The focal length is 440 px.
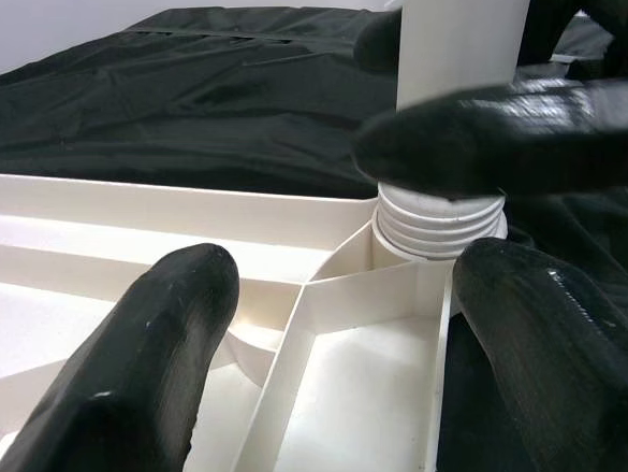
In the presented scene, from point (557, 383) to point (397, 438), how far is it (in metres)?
0.095

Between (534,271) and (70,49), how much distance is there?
60.9 cm

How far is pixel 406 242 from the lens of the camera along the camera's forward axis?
0.163 m

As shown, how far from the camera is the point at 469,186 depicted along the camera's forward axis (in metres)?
0.096

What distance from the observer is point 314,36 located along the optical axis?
470mm

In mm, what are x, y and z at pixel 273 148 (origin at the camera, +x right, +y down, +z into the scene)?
(-28, -61, 302)

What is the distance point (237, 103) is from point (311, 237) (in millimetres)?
186

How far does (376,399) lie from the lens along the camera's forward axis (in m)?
0.158

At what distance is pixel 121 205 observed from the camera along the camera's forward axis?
244mm

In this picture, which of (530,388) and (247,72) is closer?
(530,388)

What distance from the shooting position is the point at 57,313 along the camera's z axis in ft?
0.697

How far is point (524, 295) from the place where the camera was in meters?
0.072

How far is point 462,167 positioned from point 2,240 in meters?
0.267

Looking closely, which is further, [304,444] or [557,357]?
[304,444]

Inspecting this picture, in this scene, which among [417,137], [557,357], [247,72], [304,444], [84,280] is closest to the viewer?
[557,357]

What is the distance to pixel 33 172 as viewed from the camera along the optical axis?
31.5 cm

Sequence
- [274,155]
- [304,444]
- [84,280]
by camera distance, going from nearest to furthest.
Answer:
[304,444]
[84,280]
[274,155]

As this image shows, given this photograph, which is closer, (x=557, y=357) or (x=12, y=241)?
(x=557, y=357)

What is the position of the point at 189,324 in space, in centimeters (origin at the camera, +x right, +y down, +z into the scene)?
(-2.0, 1.4, 7.1)

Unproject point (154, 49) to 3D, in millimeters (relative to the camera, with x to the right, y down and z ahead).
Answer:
(-184, -214, 498)

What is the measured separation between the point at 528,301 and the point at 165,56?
0.494 meters

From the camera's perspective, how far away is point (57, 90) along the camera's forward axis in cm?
42.5

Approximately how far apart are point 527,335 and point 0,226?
0.298 m
